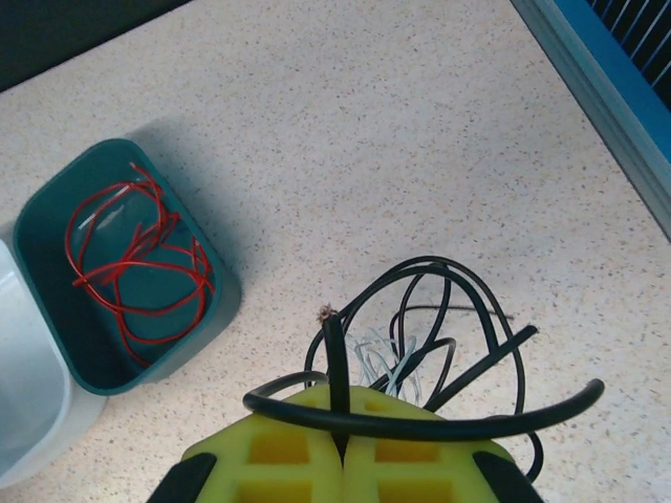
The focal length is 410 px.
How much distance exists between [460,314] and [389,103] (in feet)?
0.767

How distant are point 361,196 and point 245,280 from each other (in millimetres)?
144

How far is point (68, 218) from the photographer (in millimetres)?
458

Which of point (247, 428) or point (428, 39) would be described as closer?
point (247, 428)

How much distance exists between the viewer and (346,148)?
43.3 cm

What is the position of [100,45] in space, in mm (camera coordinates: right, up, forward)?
(-329, 292, 564)

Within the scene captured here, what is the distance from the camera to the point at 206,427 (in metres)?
0.383

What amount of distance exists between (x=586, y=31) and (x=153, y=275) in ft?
1.706

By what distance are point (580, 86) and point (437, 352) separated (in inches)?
11.63

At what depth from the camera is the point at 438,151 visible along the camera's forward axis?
409 mm

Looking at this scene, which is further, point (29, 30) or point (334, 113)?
point (29, 30)

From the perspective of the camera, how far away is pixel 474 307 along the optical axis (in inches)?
13.90

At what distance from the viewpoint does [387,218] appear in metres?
0.401

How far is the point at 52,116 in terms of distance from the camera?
0.545 m

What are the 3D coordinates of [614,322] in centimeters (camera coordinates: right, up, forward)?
(22.8, -5.4, 33.3)

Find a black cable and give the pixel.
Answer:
(336, 356)

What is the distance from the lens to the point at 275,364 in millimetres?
385

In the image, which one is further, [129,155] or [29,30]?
[29,30]
